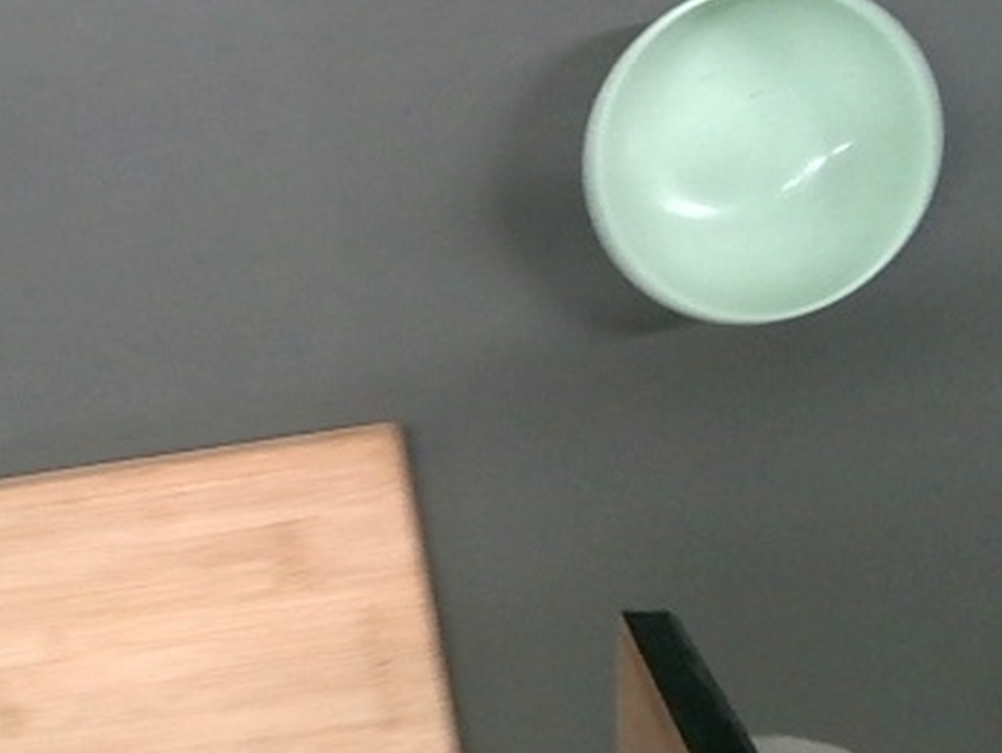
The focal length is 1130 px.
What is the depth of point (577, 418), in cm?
51.8
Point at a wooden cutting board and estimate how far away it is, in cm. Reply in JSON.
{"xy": [204, 676], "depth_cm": 53.9}
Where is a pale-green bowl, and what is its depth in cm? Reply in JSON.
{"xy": [765, 131], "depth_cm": 47.4}
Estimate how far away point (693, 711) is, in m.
0.121
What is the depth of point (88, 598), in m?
0.532
